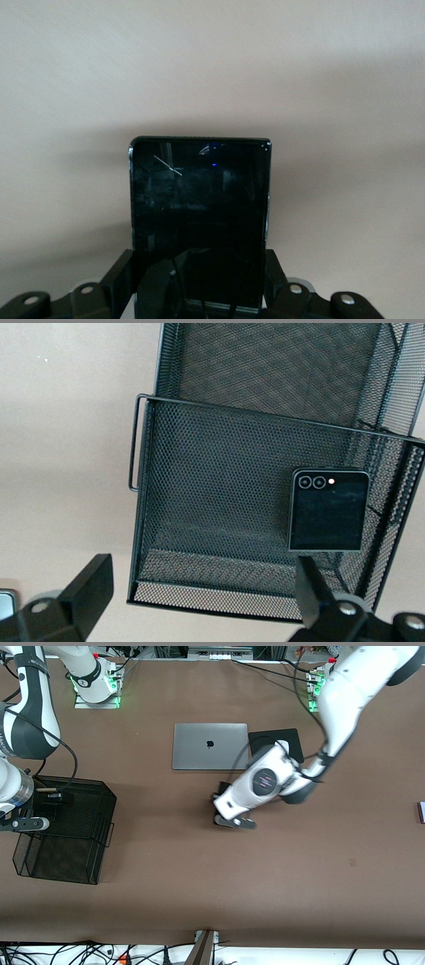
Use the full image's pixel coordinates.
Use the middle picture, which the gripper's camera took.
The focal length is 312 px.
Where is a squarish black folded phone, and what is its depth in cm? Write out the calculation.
Location: (329, 510)
Endpoints: (290, 508), (365, 513)
Apparent size = sqrt((365 - 290)^2 + (513 - 508)^2) = 75 px
True size ≈ 7.2 cm
Distance from the camera = focal length * true size / apparent size = 312 * 7.2 / 75 = 30.0 cm
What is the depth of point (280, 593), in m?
0.333
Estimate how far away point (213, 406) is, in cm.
26.4
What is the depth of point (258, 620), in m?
0.298
